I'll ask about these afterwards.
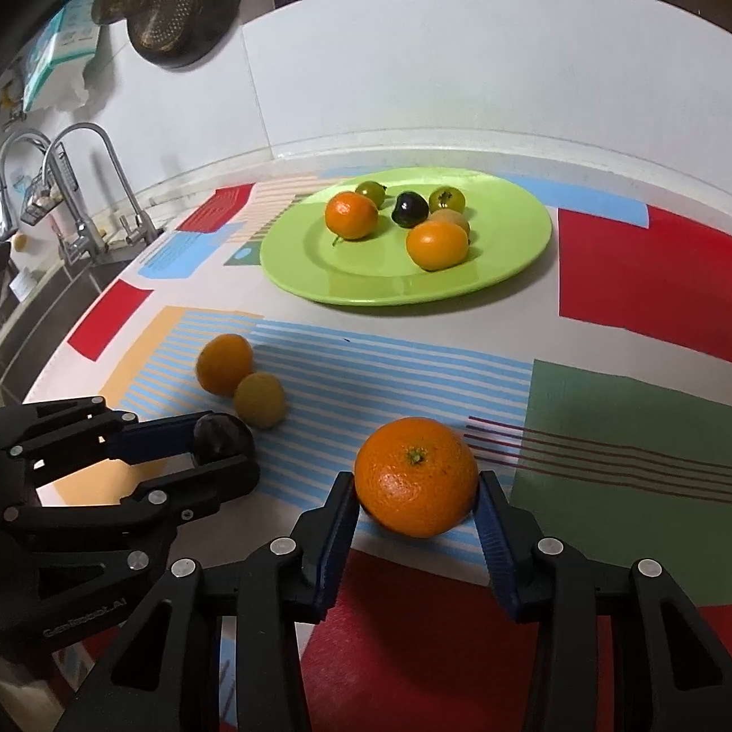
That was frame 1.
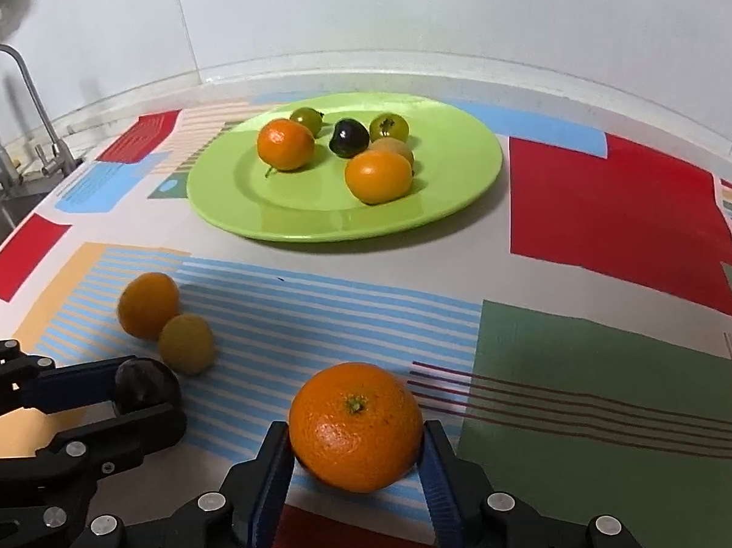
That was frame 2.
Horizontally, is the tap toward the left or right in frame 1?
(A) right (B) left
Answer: B
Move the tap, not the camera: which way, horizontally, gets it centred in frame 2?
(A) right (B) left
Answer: A
